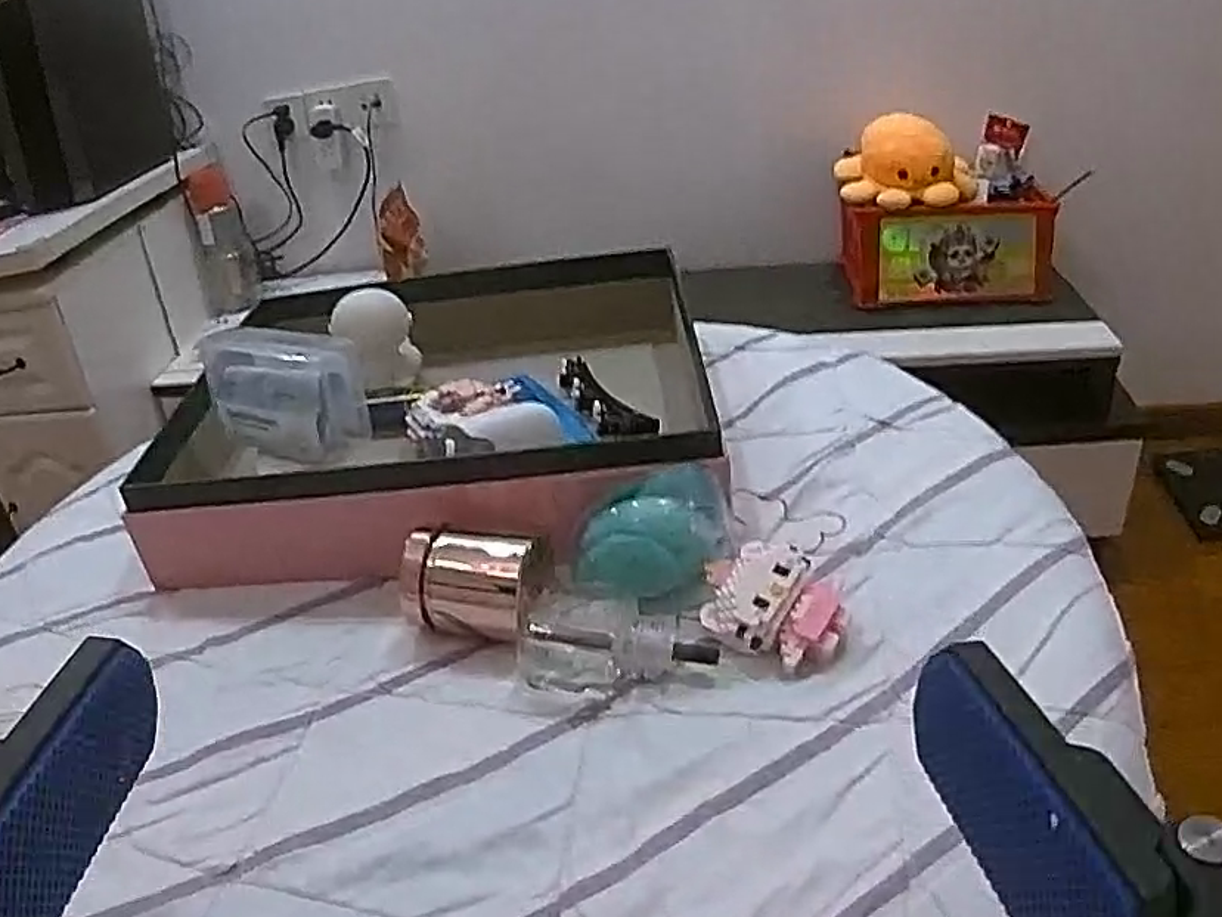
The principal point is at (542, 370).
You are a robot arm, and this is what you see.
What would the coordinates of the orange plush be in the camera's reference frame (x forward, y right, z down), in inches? (47.3, 21.1, -13.0)
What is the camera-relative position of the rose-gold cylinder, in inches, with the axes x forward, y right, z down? (13.7, -1.1, 2.9)
